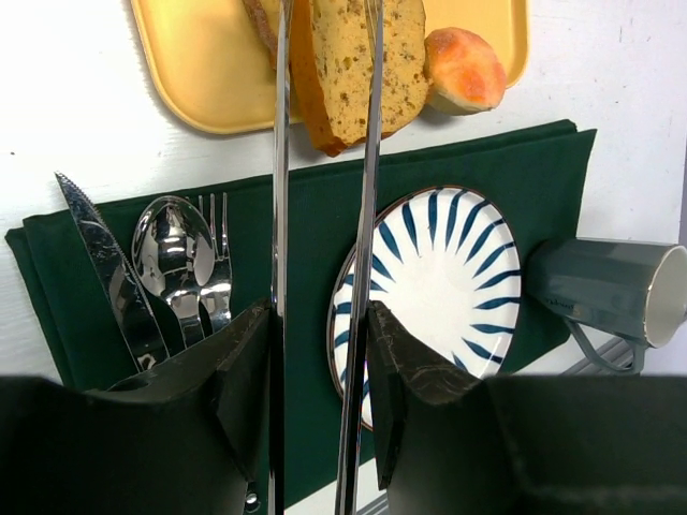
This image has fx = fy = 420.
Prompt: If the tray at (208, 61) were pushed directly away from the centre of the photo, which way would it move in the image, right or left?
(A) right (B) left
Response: (B)

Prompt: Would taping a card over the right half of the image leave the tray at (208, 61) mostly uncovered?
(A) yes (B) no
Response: (A)

